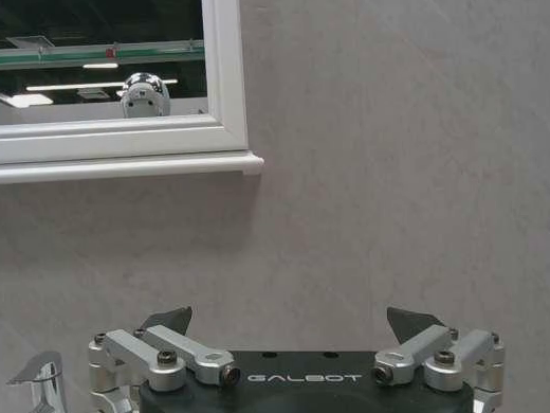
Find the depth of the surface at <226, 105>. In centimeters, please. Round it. 48 cm
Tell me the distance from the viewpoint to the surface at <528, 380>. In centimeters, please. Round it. 65 cm
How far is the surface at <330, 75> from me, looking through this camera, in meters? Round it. 0.59 m
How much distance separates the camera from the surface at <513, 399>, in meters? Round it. 0.65 m
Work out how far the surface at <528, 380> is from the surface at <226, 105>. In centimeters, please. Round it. 63 cm
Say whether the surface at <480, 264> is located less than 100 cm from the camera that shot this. yes
